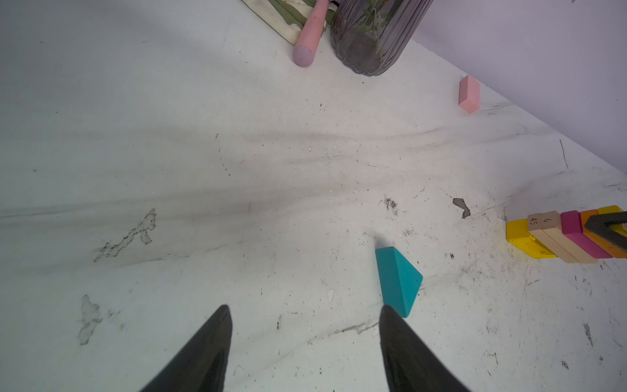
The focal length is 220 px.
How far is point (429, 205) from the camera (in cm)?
28.4
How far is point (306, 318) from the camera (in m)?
0.192
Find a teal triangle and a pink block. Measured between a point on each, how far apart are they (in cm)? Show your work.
Teal triangle: pixel (399, 276), depth ~ 20.4 cm
Pink block: pixel (469, 85), depth ~ 38.0 cm
Offset across the image ~ 31.3 cm
Depth offset = 38.0 - 20.4 = 17.6 cm
Straight-line distance = sqrt(offset across the image**2 + depth offset**2) = sqrt(31.3**2 + 17.6**2) = 35.9 cm
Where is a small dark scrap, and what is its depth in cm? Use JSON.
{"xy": [458, 200], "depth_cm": 30.6}
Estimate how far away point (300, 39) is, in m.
0.260
